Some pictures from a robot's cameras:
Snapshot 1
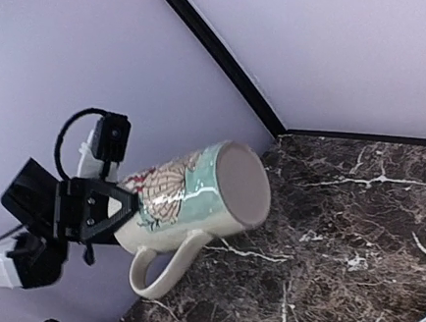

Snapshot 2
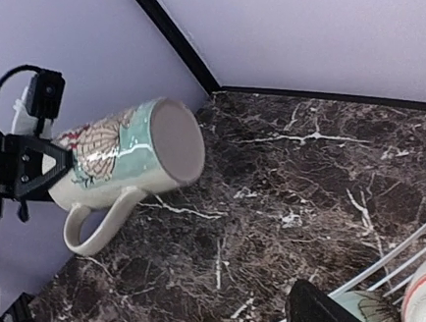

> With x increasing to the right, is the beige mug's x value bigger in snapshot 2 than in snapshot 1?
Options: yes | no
no
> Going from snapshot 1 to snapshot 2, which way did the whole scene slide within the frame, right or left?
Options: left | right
left
